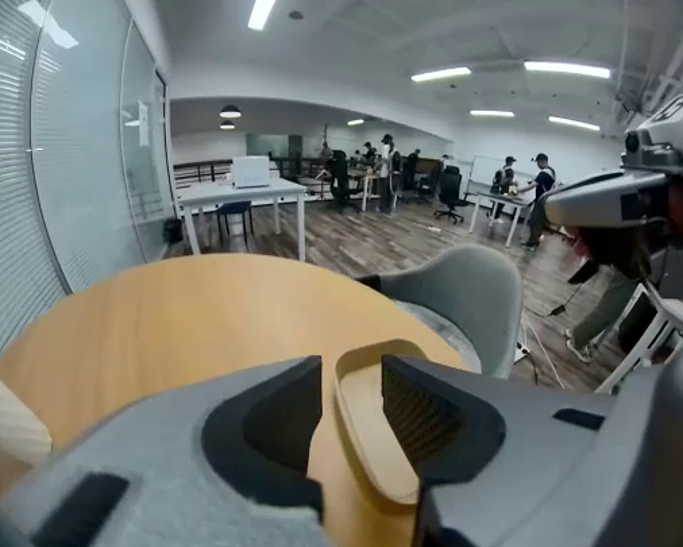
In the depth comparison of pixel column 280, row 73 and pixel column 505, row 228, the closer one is pixel column 280, row 73.
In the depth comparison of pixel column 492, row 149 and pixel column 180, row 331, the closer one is pixel column 180, row 331.
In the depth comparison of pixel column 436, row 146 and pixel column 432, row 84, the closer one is pixel column 432, row 84.
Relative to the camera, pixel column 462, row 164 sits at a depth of 18.9 feet.
